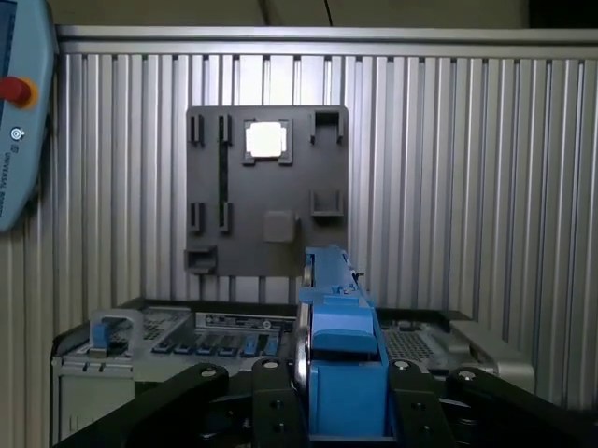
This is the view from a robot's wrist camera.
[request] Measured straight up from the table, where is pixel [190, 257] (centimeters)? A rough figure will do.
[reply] It's 3 centimetres up.
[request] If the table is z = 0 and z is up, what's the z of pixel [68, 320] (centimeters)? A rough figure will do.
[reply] Its height is 0 centimetres.
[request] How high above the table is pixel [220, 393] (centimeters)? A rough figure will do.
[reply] Its height is 37 centimetres.
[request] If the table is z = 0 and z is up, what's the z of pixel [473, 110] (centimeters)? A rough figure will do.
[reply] Its height is 0 centimetres.
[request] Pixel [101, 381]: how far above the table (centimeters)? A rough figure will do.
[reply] Its height is 16 centimetres.
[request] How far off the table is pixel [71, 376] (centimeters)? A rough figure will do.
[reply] It's 16 centimetres up.
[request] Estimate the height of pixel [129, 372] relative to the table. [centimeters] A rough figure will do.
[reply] It's 16 centimetres up.
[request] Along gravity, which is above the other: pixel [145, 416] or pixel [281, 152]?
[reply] It's pixel [145, 416].
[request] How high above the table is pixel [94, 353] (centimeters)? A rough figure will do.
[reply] It's 16 centimetres up.
